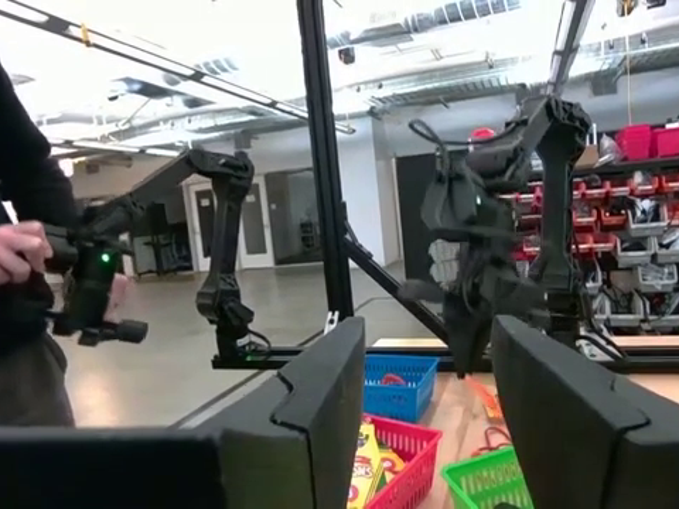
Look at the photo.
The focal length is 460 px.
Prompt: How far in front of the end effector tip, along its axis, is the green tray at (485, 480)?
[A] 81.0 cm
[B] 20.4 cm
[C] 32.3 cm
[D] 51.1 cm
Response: [B]

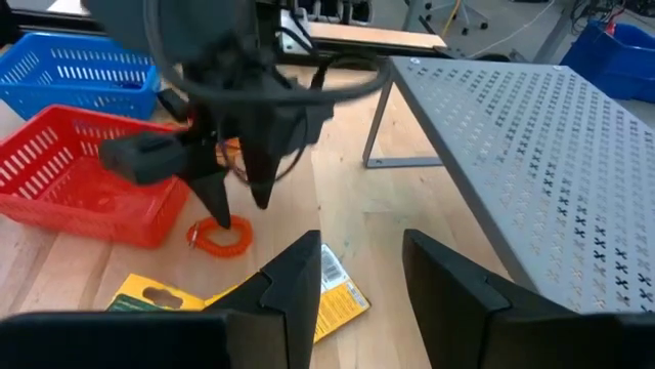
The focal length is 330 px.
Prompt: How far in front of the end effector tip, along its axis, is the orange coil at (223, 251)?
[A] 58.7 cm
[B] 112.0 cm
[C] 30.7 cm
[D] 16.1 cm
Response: [D]

